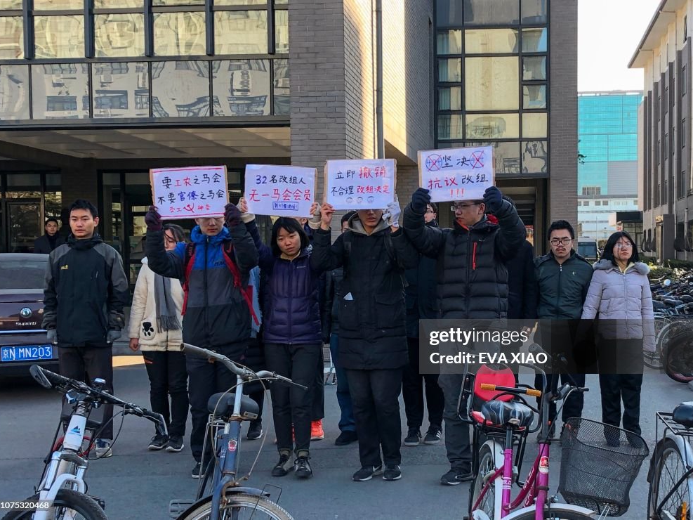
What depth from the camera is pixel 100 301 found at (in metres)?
6.07

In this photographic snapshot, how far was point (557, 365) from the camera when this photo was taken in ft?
21.1

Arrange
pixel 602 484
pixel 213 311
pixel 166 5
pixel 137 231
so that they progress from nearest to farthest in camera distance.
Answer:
1. pixel 602 484
2. pixel 213 311
3. pixel 166 5
4. pixel 137 231

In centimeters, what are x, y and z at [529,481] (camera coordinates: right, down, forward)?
(86, 105, 353)

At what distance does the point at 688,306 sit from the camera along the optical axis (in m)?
10.8

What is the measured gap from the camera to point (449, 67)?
2088 centimetres

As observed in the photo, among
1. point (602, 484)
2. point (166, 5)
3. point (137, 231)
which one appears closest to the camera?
point (602, 484)

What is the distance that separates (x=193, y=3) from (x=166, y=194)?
24.6 feet

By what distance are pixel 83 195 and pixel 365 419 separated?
13.5 m

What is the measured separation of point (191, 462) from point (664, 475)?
368cm

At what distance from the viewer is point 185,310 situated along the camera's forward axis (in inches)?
224

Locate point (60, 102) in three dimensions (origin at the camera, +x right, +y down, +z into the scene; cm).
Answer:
(-463, -255, 1212)

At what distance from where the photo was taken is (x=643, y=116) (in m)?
70.7

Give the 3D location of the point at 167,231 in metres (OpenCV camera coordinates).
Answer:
(-1.66, -0.26, 6.95)

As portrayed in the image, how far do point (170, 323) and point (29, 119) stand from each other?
7.24 metres

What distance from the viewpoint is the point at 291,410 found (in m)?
5.80

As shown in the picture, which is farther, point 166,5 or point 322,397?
point 166,5

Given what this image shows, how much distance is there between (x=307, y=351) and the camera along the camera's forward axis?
571cm

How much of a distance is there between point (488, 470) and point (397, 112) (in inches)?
482

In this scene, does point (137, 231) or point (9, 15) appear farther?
point (137, 231)

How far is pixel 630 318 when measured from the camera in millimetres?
6110

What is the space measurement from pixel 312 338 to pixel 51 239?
8.49m
